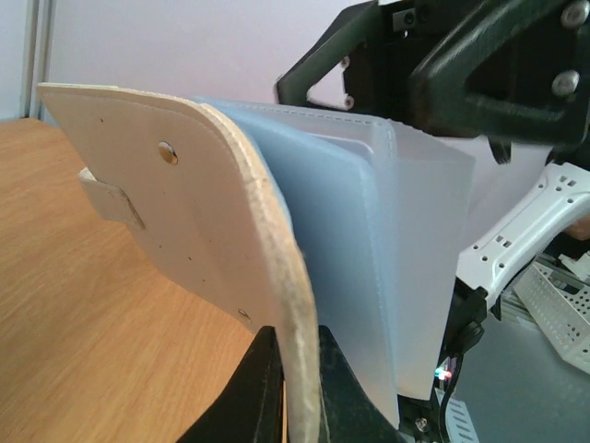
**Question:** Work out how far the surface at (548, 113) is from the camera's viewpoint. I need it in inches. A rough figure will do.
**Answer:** Around 5 in.

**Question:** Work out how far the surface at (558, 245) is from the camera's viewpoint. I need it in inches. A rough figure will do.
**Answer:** Around 50 in.

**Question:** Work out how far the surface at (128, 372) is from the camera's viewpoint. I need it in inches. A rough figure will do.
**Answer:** Around 13 in.

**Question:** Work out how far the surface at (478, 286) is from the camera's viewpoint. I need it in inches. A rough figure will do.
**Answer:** Around 16 in.

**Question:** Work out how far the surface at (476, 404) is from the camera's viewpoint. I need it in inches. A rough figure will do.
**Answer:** Around 19 in.

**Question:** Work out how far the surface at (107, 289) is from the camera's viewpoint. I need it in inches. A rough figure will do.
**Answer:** Around 16 in.

